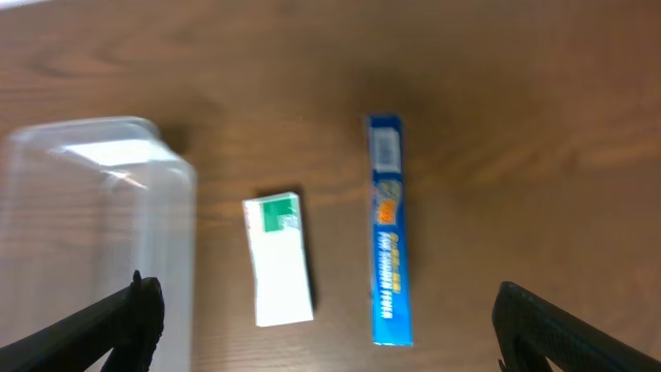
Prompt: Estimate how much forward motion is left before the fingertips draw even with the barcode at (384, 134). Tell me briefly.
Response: Around 18 cm to go.

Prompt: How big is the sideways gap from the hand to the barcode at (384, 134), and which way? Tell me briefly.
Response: Best guess: 4 cm right.

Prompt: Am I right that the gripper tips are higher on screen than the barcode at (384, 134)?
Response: No.

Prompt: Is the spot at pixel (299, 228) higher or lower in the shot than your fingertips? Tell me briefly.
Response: In the shot, the spot at pixel (299, 228) appears higher than the fingertips.

